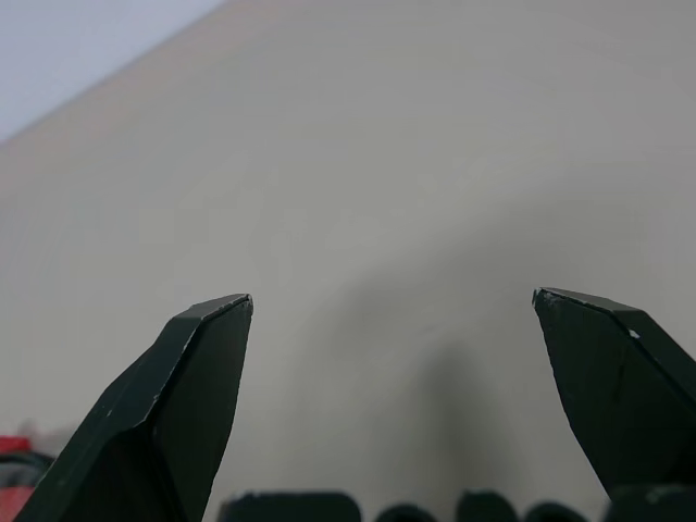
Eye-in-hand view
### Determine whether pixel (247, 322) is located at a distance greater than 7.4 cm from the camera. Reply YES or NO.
YES.

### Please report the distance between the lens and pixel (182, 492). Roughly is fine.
The camera is 6 cm from pixel (182, 492).

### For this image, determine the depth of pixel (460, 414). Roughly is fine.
It's roughly 13 cm from the lens.

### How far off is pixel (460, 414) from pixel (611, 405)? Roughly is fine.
The distance is about 6 cm.

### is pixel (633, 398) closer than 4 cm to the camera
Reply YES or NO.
NO.

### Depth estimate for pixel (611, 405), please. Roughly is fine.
About 7 cm from the camera.

